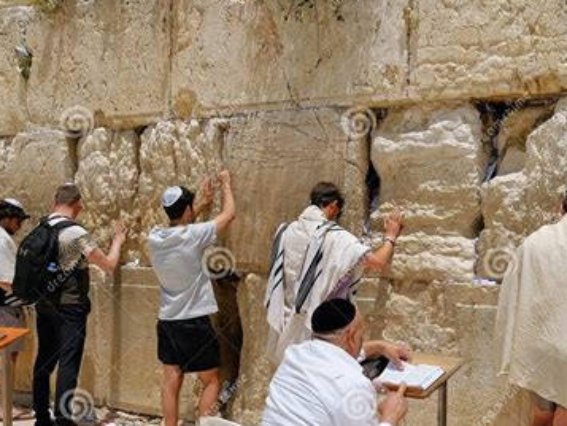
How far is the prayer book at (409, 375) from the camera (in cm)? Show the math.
Edge pixels: (374, 381), (444, 370)
Physical size ≈ 27.2 cm
Size in pixels = √((444 - 374)² + (381 - 370)²) = 71 px
Focal length ≈ 950 px
Distance = focal length · physical size / size in pixels = 950 · 27.2 / 71 = 363.9 cm
